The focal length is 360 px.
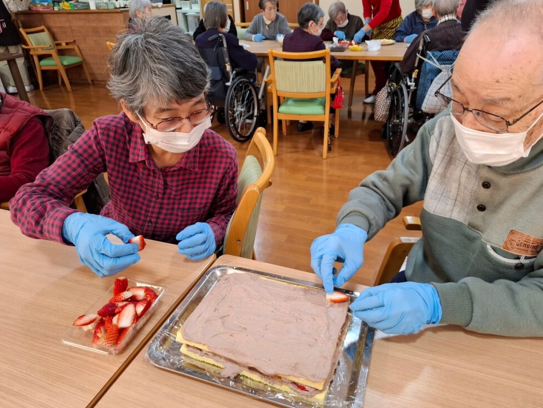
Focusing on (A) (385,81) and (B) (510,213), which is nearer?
(B) (510,213)

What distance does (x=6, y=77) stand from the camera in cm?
533

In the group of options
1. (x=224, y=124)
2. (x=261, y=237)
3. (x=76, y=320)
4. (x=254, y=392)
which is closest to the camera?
(x=254, y=392)

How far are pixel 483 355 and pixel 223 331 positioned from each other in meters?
0.51

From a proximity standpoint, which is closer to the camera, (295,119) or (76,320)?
(76,320)

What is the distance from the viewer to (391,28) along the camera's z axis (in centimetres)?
454

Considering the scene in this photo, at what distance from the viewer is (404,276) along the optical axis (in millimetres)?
1225

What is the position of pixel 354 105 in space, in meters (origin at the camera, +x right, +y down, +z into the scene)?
(1.07, -1.28, 4.67)

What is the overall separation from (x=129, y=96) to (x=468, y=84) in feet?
2.79

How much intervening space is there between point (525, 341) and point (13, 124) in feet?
6.54

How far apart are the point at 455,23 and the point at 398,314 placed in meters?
2.75

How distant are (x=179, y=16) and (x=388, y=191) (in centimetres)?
740

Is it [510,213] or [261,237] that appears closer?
[510,213]

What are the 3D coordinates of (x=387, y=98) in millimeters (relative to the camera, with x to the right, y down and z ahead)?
(1062, -972, 3299)

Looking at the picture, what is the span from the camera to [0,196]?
5.23 ft

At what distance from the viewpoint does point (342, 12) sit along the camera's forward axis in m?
4.46

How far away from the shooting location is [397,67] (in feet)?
10.5

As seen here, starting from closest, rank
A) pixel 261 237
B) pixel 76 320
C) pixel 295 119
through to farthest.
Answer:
pixel 76 320, pixel 261 237, pixel 295 119

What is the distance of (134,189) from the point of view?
4.01ft

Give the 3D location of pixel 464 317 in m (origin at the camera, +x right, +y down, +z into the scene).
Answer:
(0.39, 0.23, 0.73)

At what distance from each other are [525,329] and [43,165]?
188 cm

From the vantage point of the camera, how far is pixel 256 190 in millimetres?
954

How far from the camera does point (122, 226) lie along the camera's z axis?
98 cm
